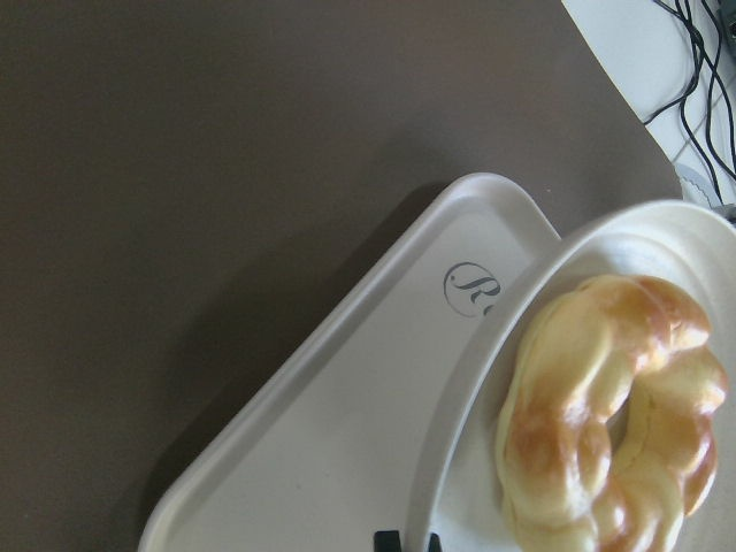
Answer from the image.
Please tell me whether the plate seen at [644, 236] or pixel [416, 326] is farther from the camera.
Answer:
Between the plate seen at [644, 236] and pixel [416, 326], the object deeper in the scene is pixel [416, 326].
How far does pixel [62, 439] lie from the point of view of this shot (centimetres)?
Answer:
Pixel [62, 439] appears at a camera distance of 16.6cm.
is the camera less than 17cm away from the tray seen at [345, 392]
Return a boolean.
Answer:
false
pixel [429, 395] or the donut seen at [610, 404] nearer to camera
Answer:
Between pixel [429, 395] and the donut seen at [610, 404], the one that comes first in depth is the donut seen at [610, 404].
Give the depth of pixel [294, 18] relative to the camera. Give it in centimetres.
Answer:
The camera's distance to pixel [294, 18] comes out to 22.9cm.
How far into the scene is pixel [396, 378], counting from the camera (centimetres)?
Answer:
From the lens, pixel [396, 378] is about 22.6cm away.
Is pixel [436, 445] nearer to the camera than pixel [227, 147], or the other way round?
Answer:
When pixel [227, 147] and pixel [436, 445] are compared by distance to the camera, the closer is pixel [436, 445].
